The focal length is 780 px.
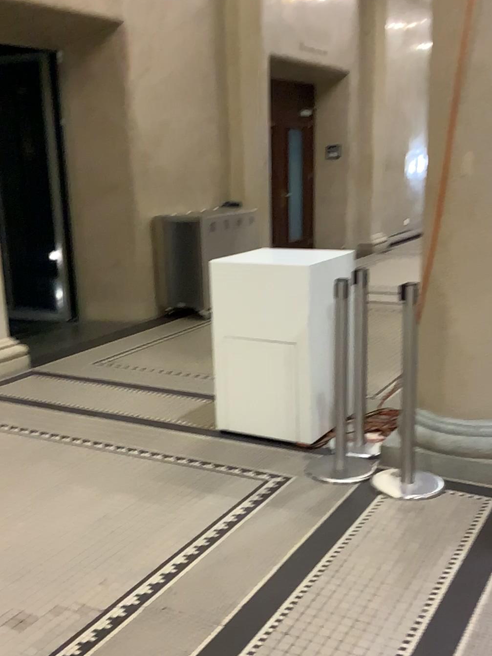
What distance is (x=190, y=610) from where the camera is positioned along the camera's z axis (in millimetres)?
2647

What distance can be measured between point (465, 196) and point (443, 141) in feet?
0.91

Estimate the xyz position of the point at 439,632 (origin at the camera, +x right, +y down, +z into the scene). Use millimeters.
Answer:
(625, 981, 2490)

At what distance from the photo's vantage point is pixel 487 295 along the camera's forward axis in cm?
360

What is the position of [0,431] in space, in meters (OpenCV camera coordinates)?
(-1.41, 0.59, 4.45)

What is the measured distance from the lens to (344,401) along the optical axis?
430 cm

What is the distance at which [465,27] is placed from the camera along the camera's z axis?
3423 millimetres

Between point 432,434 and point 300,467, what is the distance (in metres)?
0.66

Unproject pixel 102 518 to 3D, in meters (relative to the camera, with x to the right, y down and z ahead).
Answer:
(-0.62, 0.83, 3.34)

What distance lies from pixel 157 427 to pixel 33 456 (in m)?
0.74

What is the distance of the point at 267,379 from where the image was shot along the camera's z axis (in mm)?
4218

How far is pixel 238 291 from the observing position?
13.9 feet

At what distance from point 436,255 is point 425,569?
4.72ft

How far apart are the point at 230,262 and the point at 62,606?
2.12 meters

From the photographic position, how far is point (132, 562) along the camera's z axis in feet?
9.74

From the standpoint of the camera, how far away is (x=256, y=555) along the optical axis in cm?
301

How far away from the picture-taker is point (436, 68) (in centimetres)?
367
